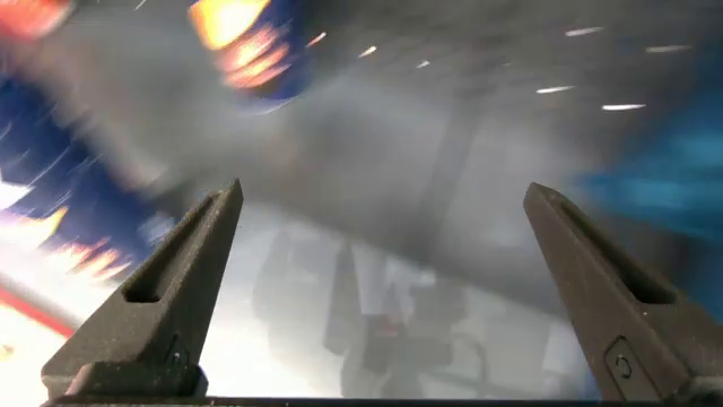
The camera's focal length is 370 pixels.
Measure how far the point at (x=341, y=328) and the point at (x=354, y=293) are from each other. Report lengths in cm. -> ~2.6 cm
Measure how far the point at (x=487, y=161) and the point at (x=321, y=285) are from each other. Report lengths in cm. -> ~18.0 cm
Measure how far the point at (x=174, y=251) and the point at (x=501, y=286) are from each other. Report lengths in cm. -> ~23.7 cm
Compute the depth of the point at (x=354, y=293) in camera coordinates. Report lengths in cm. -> ~26.5 cm
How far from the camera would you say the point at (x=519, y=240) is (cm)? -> ~28.6 cm
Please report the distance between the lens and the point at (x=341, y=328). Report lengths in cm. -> ~25.1 cm
